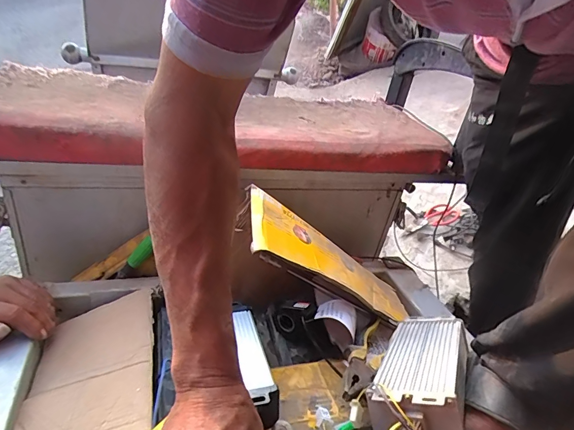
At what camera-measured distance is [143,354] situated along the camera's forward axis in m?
0.447

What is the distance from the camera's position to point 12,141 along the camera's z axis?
469 mm

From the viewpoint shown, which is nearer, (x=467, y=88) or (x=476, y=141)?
(x=476, y=141)

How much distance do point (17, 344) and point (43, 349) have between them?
38 millimetres

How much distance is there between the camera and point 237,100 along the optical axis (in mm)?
340

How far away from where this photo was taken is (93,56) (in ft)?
3.514

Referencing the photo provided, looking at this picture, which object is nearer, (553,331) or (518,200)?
(553,331)

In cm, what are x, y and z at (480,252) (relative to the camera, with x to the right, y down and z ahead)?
(35.4, 6.8, 70.0)

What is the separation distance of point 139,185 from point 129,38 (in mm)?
699

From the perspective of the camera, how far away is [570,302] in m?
0.256

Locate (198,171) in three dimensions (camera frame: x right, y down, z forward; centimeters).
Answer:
(-7.6, -3.7, 32.0)

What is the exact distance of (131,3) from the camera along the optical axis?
3.318ft

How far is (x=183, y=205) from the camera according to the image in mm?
312

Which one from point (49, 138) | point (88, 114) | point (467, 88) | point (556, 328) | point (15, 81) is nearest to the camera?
point (556, 328)

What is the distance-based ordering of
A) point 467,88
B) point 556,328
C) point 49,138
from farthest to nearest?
1. point 467,88
2. point 49,138
3. point 556,328

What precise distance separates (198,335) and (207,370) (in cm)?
2.9

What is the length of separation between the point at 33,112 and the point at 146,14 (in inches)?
28.40

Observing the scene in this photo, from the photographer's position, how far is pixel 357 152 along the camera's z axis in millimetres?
633

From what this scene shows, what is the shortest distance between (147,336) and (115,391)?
0.248 ft

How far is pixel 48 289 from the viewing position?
50.4 centimetres

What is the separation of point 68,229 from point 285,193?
0.344 metres

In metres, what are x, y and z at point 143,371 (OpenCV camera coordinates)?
(-0.165, 0.181, 0.428)
